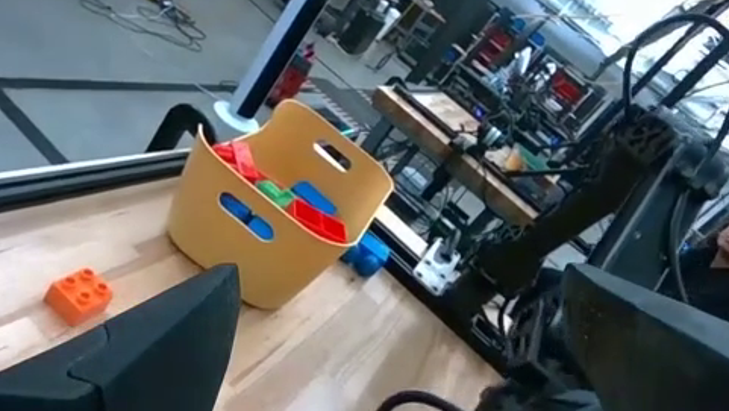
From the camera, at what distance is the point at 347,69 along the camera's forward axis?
493.3 cm

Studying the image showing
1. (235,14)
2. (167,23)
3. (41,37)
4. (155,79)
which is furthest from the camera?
(235,14)

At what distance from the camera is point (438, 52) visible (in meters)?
5.109

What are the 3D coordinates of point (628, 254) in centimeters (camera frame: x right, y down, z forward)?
(18.8, 3.4, 34.9)

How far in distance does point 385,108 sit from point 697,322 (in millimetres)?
1735

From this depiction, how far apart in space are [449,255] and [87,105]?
1.932 meters

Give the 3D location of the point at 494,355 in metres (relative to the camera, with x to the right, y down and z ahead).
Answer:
(0.183, 0.211, 0.693)

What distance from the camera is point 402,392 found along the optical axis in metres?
0.529

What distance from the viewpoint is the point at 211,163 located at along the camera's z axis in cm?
43.4

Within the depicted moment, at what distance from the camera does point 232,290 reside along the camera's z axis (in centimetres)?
10.1

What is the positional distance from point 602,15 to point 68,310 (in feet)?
16.955

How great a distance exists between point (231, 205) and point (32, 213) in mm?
164

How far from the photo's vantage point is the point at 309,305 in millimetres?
550

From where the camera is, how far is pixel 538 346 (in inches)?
12.10

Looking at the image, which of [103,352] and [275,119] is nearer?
[103,352]

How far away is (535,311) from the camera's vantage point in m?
0.332

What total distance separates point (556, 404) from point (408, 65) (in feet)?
17.260

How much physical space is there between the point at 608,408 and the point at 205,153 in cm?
40.1

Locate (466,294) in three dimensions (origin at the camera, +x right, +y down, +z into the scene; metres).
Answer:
(0.145, 0.128, 0.705)

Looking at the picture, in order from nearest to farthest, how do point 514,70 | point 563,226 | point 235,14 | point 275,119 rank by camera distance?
point 563,226 < point 275,119 < point 514,70 < point 235,14

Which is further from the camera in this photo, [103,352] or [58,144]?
[58,144]

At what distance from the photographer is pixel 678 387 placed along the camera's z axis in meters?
0.074
